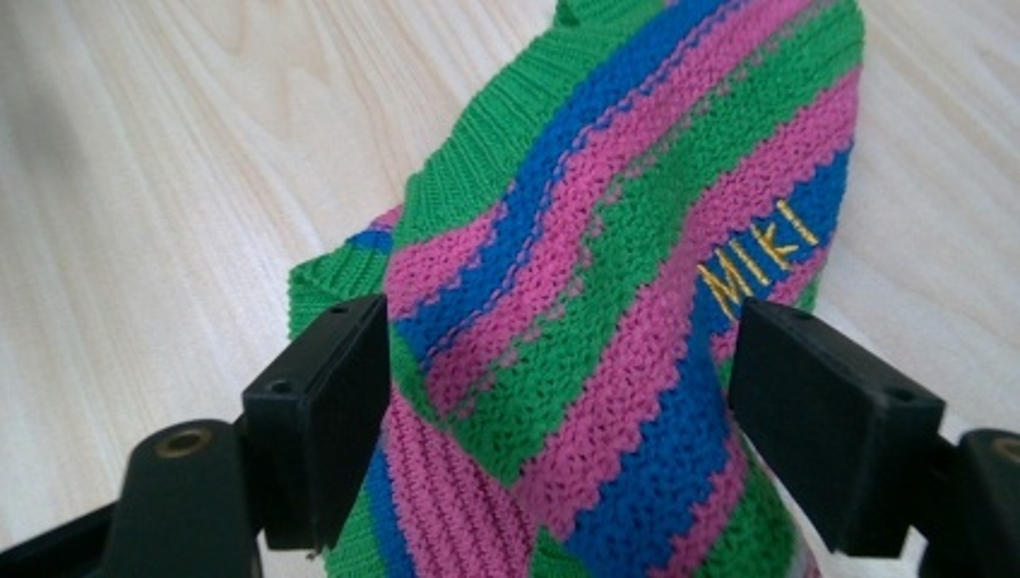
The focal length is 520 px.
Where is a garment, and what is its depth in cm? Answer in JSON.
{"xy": [626, 263], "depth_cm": 9.0}
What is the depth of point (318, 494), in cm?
6.7
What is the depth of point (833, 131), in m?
0.113
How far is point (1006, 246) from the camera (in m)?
0.134
